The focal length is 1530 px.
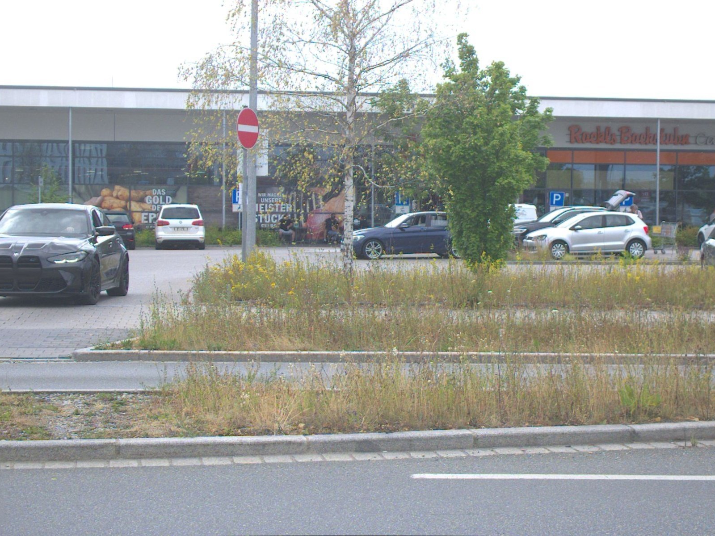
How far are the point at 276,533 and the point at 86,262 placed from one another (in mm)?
13886

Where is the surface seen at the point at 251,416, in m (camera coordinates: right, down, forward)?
(-0.67, 0.94, 9.75)

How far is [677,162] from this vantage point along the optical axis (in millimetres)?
72236

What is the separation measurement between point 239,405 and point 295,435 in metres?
0.88

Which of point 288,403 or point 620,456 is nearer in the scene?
point 620,456

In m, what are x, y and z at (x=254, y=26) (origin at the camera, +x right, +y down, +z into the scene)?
(-1.59, -3.72, 23.70)

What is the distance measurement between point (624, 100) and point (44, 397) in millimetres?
57959

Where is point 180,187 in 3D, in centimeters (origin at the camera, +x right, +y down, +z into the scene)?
(-793, -357, 6852)

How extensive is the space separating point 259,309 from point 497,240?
12510mm

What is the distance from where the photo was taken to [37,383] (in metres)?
12.9

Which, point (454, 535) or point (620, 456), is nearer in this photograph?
point (454, 535)

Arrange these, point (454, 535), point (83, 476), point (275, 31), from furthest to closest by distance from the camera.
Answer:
point (275, 31)
point (83, 476)
point (454, 535)

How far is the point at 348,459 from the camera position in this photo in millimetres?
9030

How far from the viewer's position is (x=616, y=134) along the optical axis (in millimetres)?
71559

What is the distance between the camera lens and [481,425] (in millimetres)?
9653

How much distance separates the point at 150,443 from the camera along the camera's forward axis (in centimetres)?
906

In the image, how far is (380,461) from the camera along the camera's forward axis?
29.4ft

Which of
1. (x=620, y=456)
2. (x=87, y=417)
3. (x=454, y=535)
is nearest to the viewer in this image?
(x=454, y=535)

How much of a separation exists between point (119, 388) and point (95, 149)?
185 ft

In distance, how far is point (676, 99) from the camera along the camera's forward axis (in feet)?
221

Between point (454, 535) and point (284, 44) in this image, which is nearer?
point (454, 535)

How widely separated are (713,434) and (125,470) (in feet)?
12.3

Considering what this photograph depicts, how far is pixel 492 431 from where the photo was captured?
9570 mm
